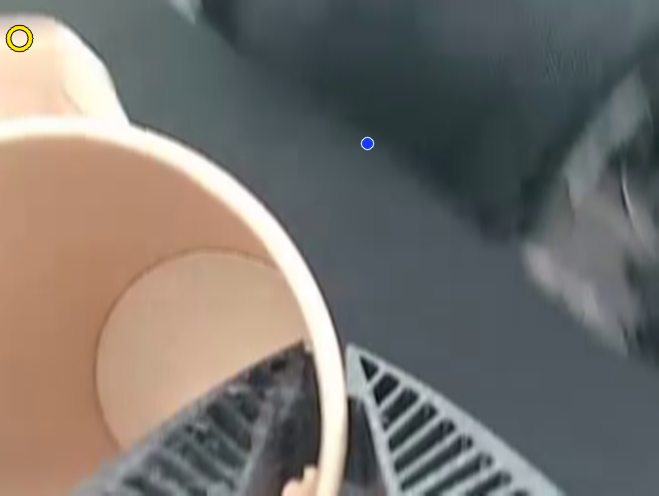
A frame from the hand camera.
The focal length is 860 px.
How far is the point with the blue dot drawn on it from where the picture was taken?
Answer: 561 millimeters
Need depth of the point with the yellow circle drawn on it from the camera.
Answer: 340 millimeters
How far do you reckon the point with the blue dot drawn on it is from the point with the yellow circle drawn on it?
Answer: 264 millimeters
